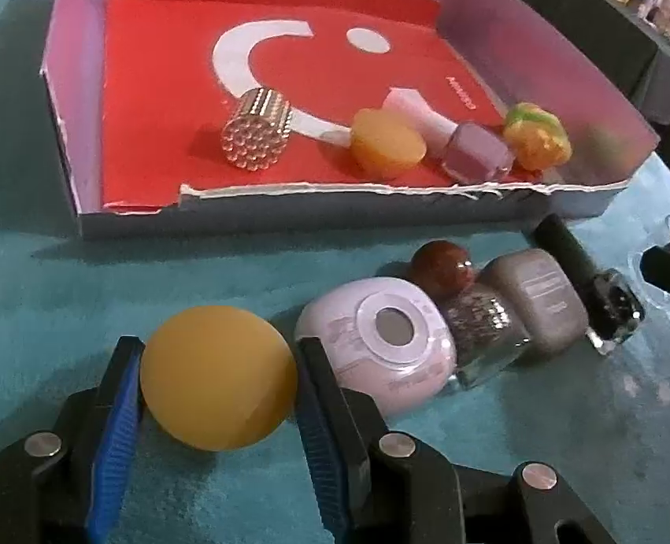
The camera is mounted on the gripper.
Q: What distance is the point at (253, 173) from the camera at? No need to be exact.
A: 0.19 metres.
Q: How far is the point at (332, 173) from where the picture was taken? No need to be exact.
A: 0.21 metres.
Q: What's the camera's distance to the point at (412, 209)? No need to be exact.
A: 0.19 metres.
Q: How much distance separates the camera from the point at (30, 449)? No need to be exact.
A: 0.07 metres.
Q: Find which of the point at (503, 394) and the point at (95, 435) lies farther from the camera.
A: The point at (503, 394).
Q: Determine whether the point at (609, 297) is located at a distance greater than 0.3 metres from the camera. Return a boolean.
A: False
